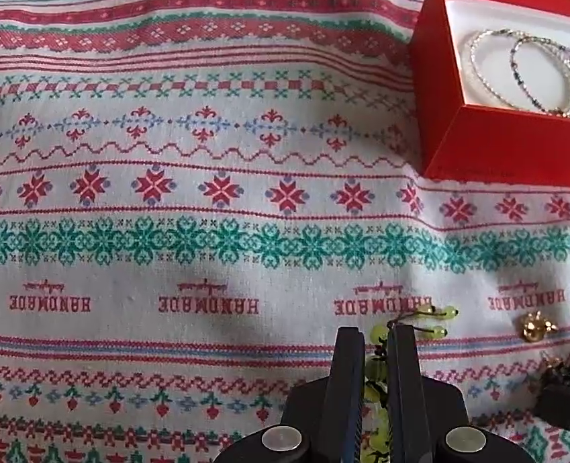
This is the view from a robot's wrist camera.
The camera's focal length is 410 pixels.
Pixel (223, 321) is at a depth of 0.190 metres.
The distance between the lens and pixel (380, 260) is 0.203 metres.
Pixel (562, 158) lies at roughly 0.206 metres from the camera.
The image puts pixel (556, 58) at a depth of 0.220 metres.
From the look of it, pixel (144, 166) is 0.206 metres from the camera.
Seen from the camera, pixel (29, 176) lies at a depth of 0.204 metres.
